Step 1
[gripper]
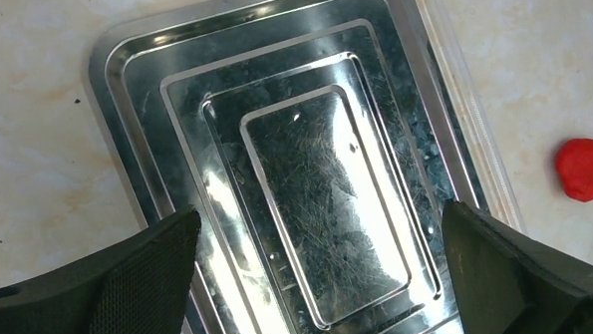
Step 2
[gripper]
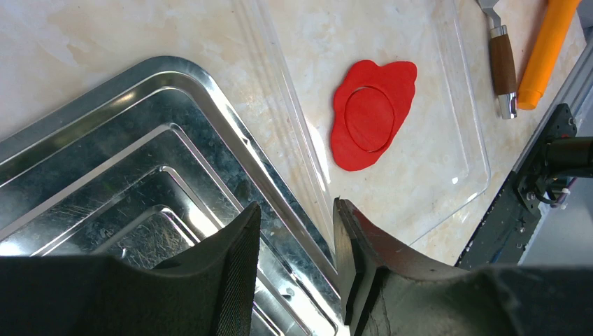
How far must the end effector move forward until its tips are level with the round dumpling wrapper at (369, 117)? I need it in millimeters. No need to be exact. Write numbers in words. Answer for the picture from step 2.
one hundred sixty millimetres
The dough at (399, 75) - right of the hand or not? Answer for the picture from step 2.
yes
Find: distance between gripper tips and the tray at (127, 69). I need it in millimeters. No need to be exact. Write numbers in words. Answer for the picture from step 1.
two hundred twenty-two millimetres
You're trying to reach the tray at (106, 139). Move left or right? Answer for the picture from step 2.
left
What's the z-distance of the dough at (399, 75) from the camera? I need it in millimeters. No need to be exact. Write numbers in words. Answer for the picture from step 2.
three hundred thirty millimetres
